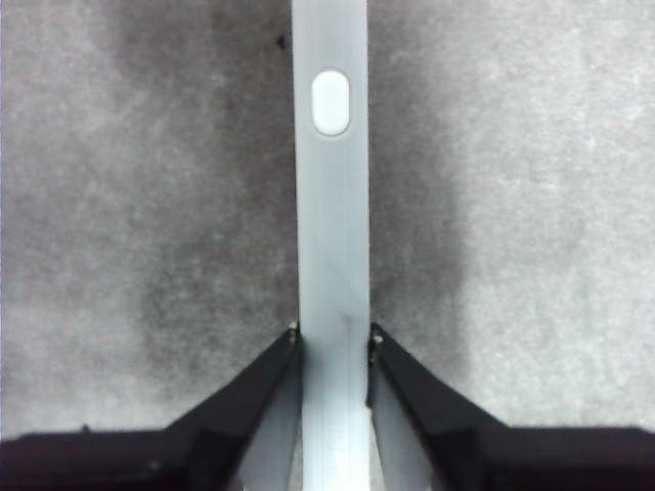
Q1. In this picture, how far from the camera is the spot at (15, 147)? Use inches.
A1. 4.9

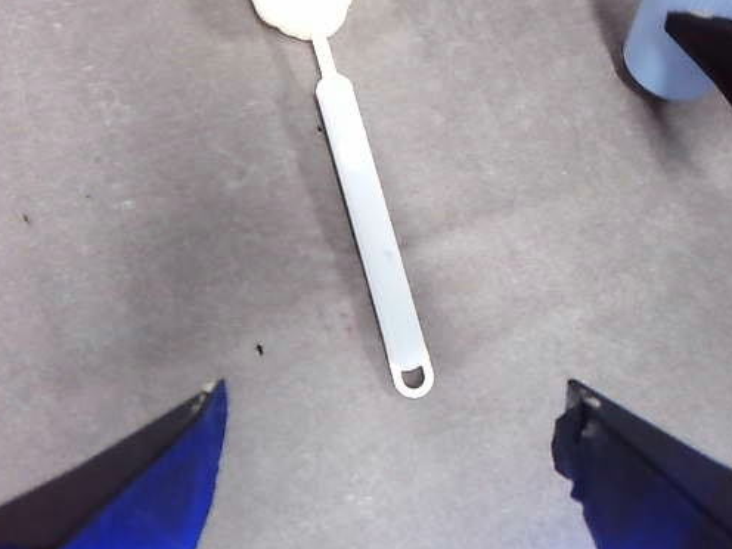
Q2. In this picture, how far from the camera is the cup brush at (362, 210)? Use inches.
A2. 13.0

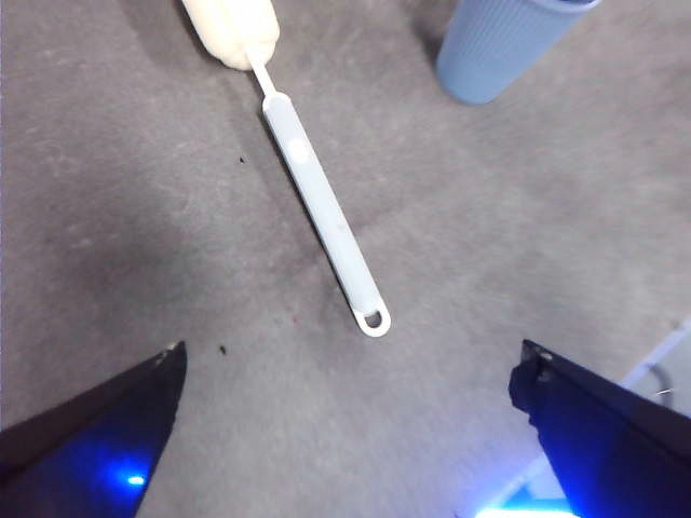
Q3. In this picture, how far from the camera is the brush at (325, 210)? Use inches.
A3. 11.8

